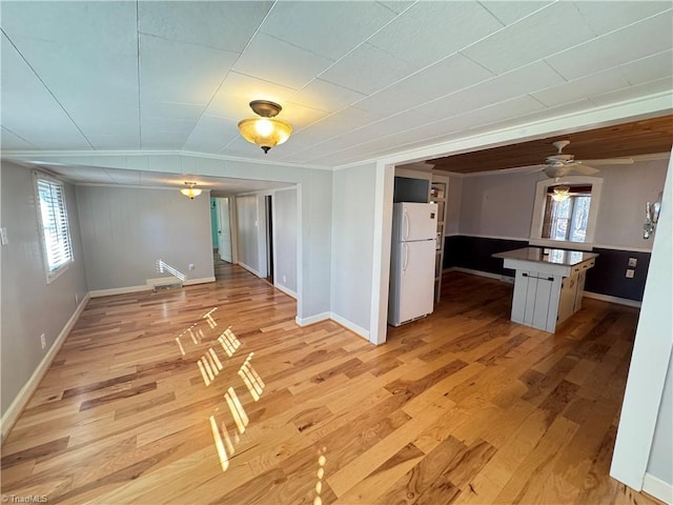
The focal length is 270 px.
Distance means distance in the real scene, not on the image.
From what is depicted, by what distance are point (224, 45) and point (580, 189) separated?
675 cm

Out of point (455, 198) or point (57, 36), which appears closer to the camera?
point (57, 36)

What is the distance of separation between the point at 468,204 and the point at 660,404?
606 cm

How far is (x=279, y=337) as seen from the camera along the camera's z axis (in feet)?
11.8

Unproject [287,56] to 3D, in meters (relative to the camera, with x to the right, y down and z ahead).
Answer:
(-0.20, -0.79, 1.09)

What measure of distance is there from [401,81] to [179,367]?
127 inches

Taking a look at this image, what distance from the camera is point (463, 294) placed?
17.9ft

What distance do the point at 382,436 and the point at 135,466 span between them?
1.66m

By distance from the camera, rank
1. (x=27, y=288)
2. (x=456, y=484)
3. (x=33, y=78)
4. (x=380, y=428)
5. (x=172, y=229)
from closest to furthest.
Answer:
(x=33, y=78)
(x=456, y=484)
(x=380, y=428)
(x=27, y=288)
(x=172, y=229)

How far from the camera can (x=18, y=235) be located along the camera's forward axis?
2432 mm

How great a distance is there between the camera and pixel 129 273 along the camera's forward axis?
5.28 m

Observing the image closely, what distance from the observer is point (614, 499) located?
159 centimetres

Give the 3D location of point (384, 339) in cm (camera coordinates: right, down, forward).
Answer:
(61, 110, 345)

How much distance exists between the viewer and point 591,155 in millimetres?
4230

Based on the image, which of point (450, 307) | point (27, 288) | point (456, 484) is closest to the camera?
point (456, 484)

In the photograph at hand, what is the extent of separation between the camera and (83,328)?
3697 mm

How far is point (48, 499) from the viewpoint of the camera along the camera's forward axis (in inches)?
60.9

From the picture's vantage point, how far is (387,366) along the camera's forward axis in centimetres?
292

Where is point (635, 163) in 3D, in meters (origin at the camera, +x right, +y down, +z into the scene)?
(5.03, -1.49, 4.57)

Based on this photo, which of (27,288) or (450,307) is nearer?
(27,288)

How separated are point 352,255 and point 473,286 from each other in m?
3.64

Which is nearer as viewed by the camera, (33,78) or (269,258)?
(33,78)

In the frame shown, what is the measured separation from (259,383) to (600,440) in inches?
109
